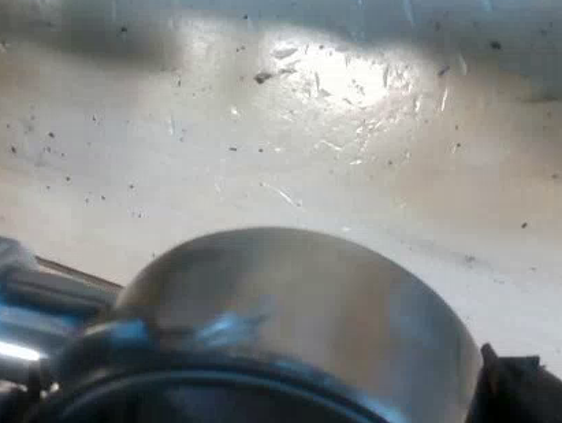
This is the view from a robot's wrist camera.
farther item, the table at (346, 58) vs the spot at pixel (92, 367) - the table at (346, 58)
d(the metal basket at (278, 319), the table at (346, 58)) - 0.130 m
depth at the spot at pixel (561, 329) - 0.222 m
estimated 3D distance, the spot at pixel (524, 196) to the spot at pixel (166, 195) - 0.103 m
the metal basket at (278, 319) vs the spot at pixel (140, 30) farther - the spot at pixel (140, 30)
